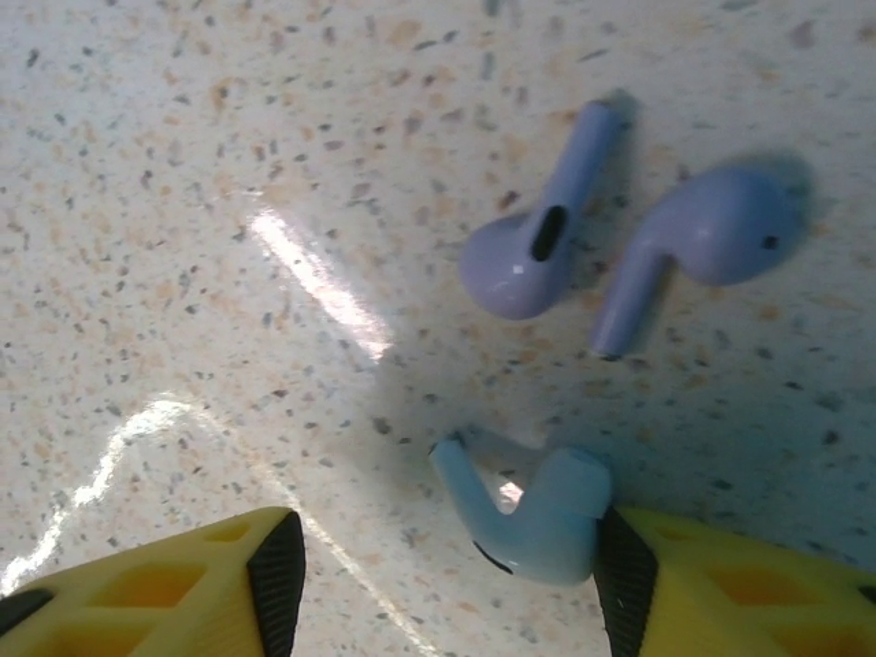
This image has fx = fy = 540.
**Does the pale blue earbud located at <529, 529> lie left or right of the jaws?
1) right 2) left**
1

